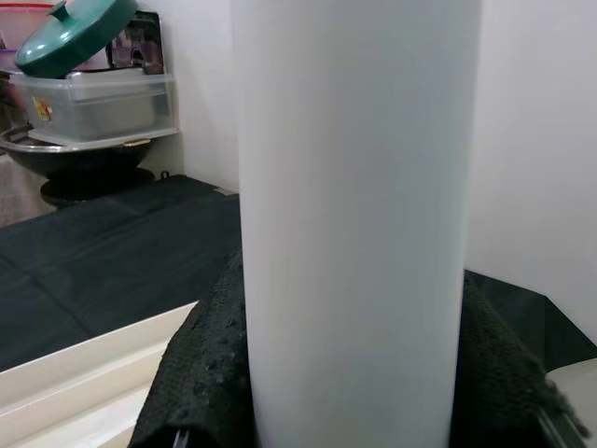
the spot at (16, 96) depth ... 35in
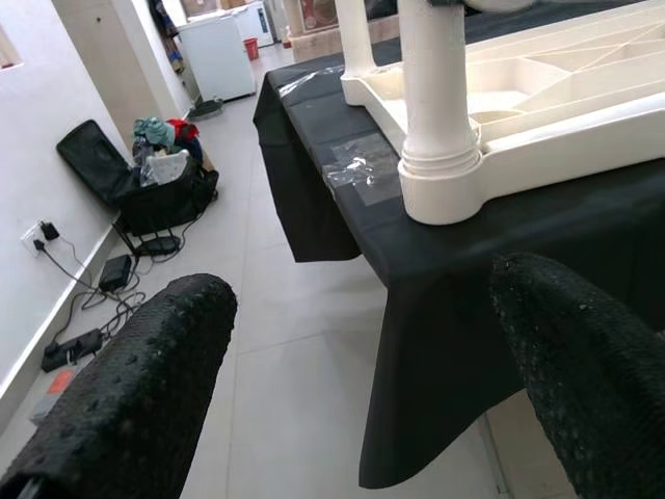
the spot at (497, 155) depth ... 11in
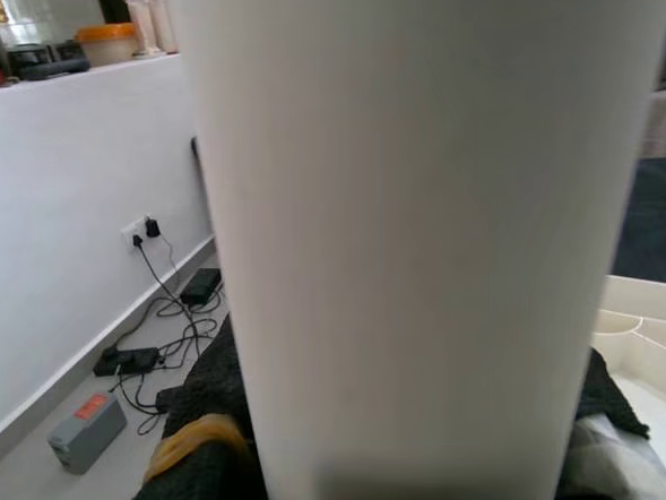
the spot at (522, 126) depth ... 2in
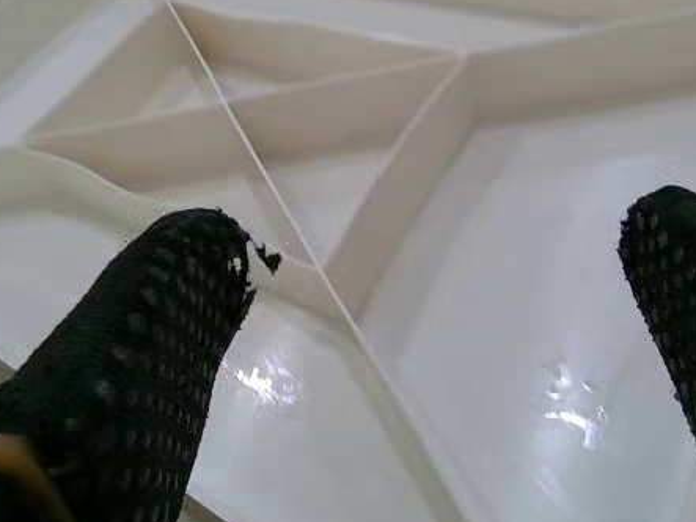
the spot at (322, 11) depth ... 10in
